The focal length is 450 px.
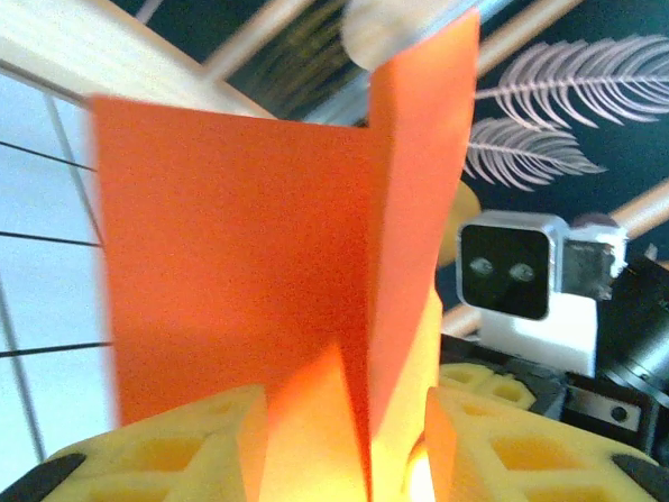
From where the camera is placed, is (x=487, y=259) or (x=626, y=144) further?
(x=626, y=144)

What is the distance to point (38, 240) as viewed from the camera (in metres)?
0.364

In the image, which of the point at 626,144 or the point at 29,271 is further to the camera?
the point at 626,144

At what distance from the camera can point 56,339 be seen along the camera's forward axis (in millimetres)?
328

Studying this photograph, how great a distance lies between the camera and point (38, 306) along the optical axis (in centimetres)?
33.1

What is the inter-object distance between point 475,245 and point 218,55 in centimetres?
52.8

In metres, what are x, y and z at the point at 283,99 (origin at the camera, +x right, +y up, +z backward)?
(-0.086, 0.256, -0.747)

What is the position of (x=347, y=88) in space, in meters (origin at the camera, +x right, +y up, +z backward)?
(0.024, 0.298, -0.810)

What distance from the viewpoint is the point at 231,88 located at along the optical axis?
666 millimetres

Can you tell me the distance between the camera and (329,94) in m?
0.800

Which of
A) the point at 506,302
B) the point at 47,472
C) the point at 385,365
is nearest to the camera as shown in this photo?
the point at 47,472

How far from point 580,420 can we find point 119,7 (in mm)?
561

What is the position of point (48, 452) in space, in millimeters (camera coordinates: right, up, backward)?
(-181, -128, -282)

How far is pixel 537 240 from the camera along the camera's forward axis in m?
0.183

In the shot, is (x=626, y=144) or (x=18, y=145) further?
(x=626, y=144)

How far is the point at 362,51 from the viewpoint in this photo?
0.742 meters

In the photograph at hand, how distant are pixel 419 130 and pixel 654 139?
733 mm

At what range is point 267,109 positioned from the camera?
0.746 metres

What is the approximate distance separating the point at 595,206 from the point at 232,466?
0.732 metres

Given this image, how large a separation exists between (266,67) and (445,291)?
44.9cm

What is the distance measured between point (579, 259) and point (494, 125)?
2.023 ft

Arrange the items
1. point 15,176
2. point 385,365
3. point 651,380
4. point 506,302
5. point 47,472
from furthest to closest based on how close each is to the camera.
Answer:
point 15,176 → point 651,380 → point 506,302 → point 385,365 → point 47,472

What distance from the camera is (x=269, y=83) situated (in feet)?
2.289
